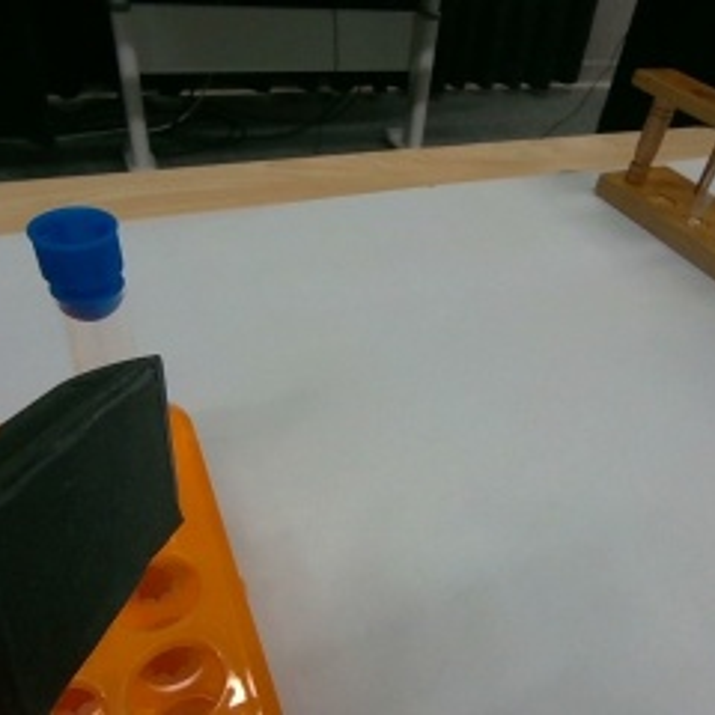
Prompt: What's the range from the camera to the blue cap at (x=72, y=230)?
Response: 12.8 centimeters

Prompt: Would you mind estimating how wide the blue cap at (x=72, y=230) is?
Response: 1.5 centimeters

Prompt: If you measured the blue cap at (x=72, y=230) with a tape, what would you get along its longest side?
Response: 2.3 centimeters

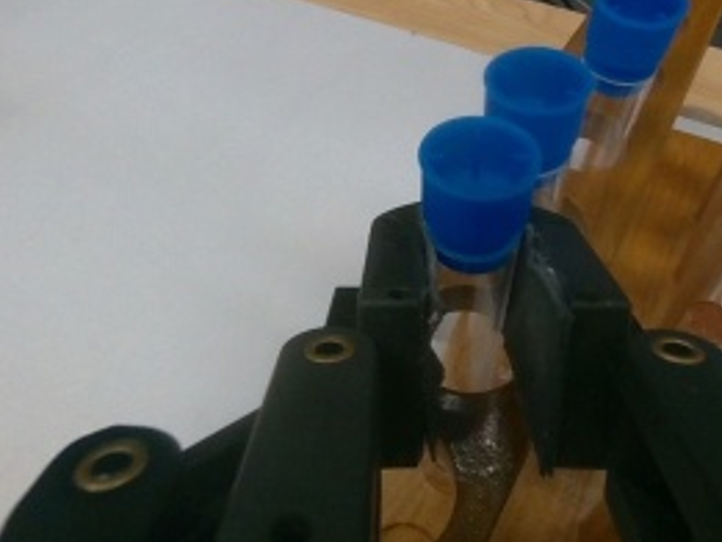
Prompt: What's the range from the camera to the blue cap at (x=477, y=153)?
Response: 7.0 centimeters

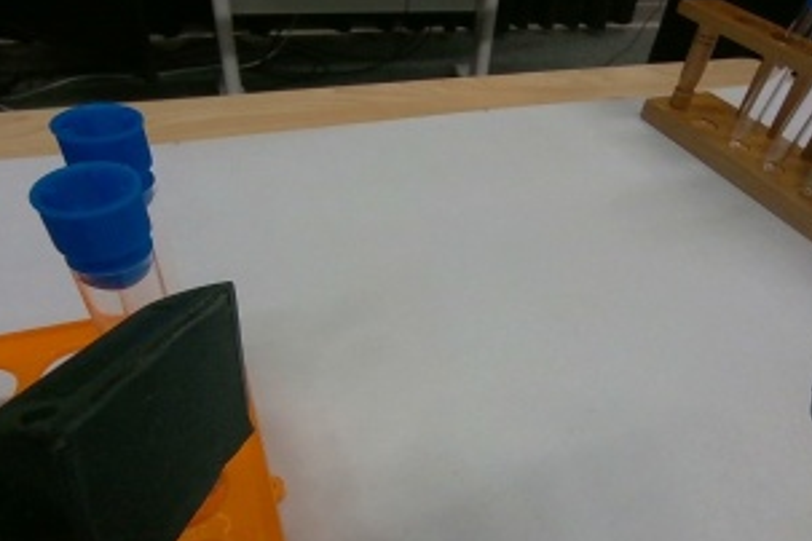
Prompt: What's the range from the camera to the blue cap at (x=84, y=196)?
Response: 10.2 centimeters

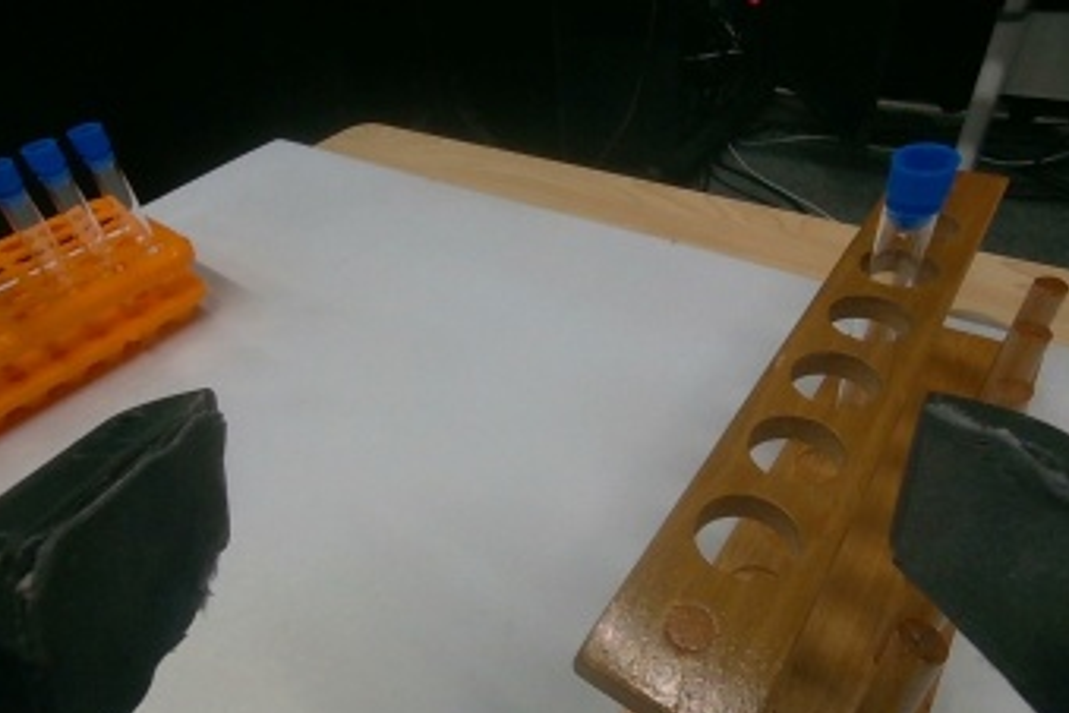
Prompt: What's the range from the camera to the blue cap at (x=922, y=168)?
Response: 18.8 centimeters

